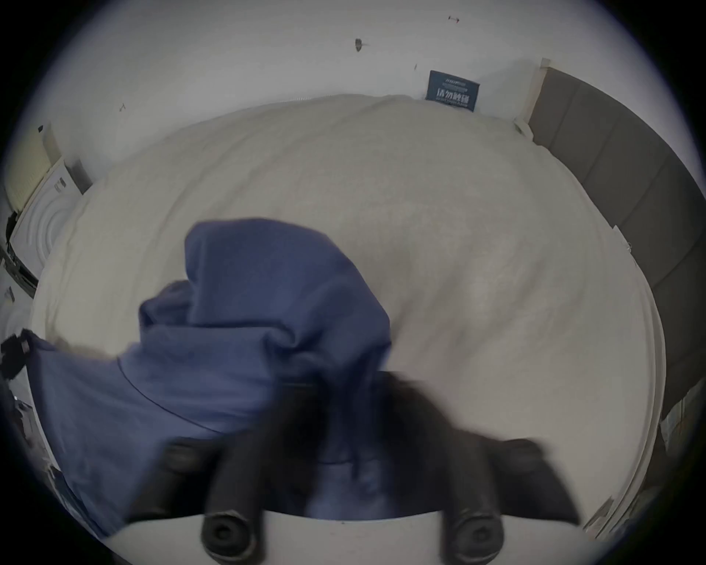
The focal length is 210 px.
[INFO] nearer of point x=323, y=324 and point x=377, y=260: point x=323, y=324
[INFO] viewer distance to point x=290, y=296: 120 mm
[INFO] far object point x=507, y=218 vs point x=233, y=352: point x=507, y=218
